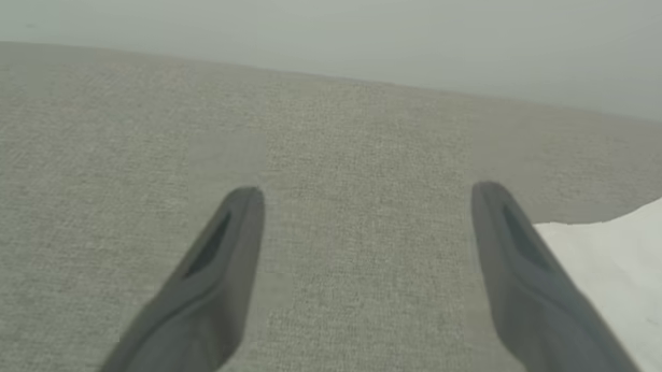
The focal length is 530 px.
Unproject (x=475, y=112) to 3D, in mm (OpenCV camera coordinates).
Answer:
(112, -58, 400)

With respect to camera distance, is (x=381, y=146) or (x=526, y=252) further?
(x=381, y=146)

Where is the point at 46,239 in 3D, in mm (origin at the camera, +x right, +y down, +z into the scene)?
(-130, 24, 257)

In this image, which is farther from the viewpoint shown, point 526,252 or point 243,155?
point 243,155

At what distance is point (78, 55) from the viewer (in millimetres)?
440

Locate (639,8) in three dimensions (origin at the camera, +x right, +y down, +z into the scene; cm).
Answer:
(34.3, -19.9, 54.3)

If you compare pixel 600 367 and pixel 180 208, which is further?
pixel 180 208

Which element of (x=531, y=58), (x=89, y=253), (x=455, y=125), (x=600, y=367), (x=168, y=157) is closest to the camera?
(x=600, y=367)

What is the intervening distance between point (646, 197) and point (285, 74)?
0.29 metres

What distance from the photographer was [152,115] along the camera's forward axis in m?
0.35

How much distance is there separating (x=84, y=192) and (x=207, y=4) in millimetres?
371

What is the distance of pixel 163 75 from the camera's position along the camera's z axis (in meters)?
0.42

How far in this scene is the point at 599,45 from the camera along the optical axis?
573mm

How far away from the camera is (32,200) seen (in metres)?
0.28

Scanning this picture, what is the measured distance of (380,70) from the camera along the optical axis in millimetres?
617

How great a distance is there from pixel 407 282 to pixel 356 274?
0.02 meters

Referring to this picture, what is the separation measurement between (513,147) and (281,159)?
16.0 cm

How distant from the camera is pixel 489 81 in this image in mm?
613

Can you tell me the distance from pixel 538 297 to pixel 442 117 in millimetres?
326

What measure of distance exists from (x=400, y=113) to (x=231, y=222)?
1.017 ft

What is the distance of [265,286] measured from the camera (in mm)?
241

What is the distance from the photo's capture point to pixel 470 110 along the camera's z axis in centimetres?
40.4

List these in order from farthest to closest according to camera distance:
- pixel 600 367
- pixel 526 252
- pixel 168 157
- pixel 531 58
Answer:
pixel 531 58 > pixel 168 157 > pixel 526 252 > pixel 600 367
